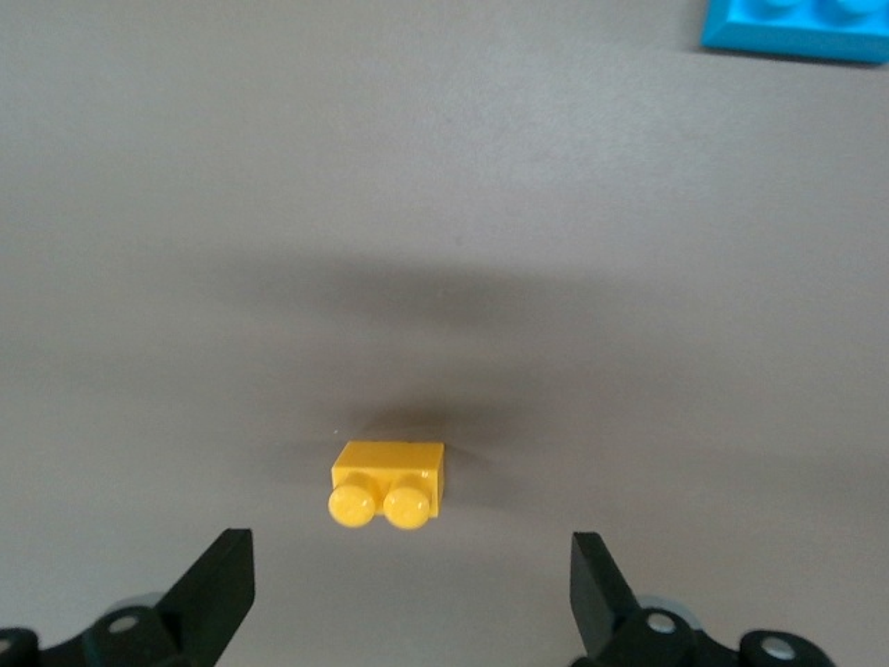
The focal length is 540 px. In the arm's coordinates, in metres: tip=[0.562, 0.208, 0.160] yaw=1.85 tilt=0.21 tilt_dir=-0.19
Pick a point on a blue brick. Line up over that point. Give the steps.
Blue brick: at (813, 28)
Spot straight below the gripper: (458, 366)
Error right in the picture: about 0.161 m
Error up in the picture: about 0.170 m
Picture right, in the arm's axes = (cos(yaw), sin(yaw)) = (cos(1.85), sin(1.85)) = (-0.276, 0.961)
Picture up, in the arm's axes = (-sin(yaw), cos(yaw)) = (-0.961, -0.276)
Move = error right * picture right + error up * picture up = 0.161 * (-0.276, 0.961) + 0.170 * (-0.961, -0.276) = (-0.208, 0.108) m
Target = tip + move = (0.562, 0.208) + (-0.208, 0.108) = (0.354, 0.316) m
Length of the move = sqrt((-0.208)^2 + 0.108^2) = 0.234 m
Lined up before the move (within 0.02 m)? 0.234 >= 0.02, so no
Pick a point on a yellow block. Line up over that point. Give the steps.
Yellow block: at (393, 480)
Spot straight below the gripper: (458, 366)
Error right in the picture: about -0.035 m
Error up in the picture: about -0.057 m
Picture right, in the arm's axes = (cos(yaw), sin(yaw)) = (cos(1.85), sin(1.85)) = (-0.276, 0.961)
Picture up, in the arm's axes = (-sin(yaw), cos(yaw)) = (-0.961, -0.276)
Move = error right * picture right + error up * picture up = -0.035 * (-0.276, 0.961) + (-0.057) * (-0.961, -0.276) = (0.064, -0.018) m
Target = tip + move = (0.562, 0.208) + (0.064, -0.018) = (0.626, 0.190) m
Length of the move = sqrt(0.064^2 + (-0.018)^2) = 0.066 m
Lined up before the move (within 0.02 m)? 0.066 >= 0.02, so no
